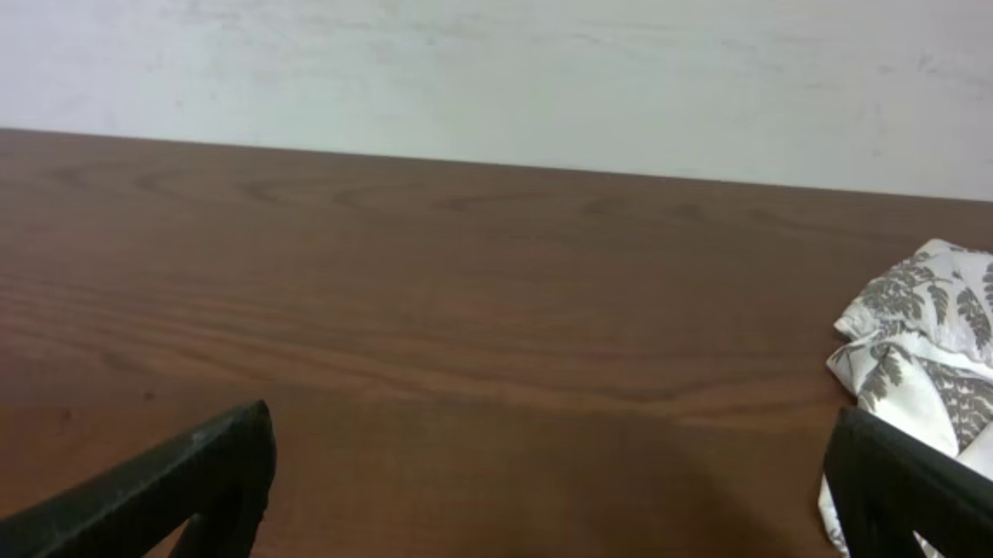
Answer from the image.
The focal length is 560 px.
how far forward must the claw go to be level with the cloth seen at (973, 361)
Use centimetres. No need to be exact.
21
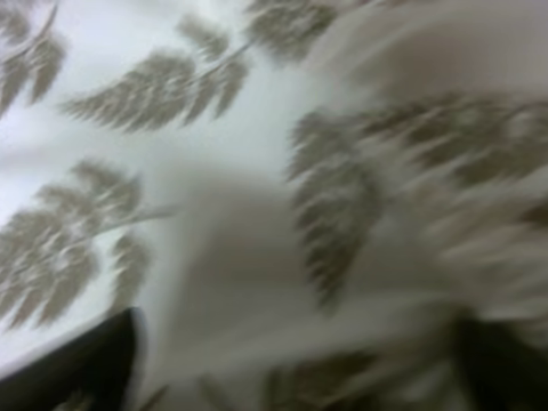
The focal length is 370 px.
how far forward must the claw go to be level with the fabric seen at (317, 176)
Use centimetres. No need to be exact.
4
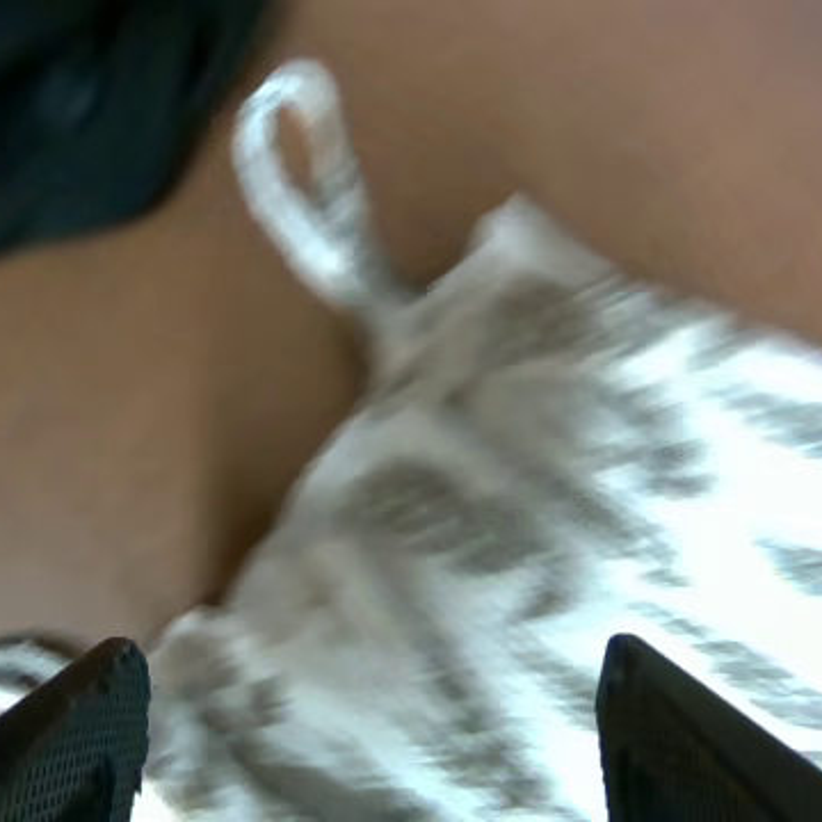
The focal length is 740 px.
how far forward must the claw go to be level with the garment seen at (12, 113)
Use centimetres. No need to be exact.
11
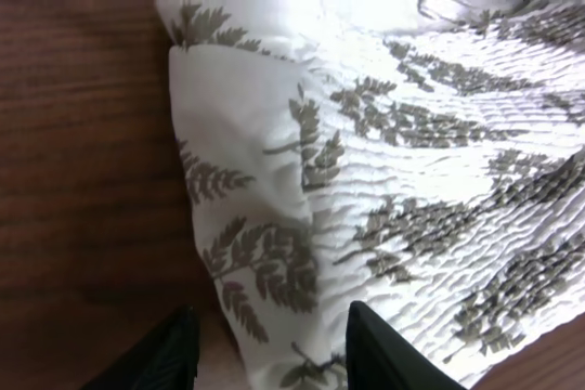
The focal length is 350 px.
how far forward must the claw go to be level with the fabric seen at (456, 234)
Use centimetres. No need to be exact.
6
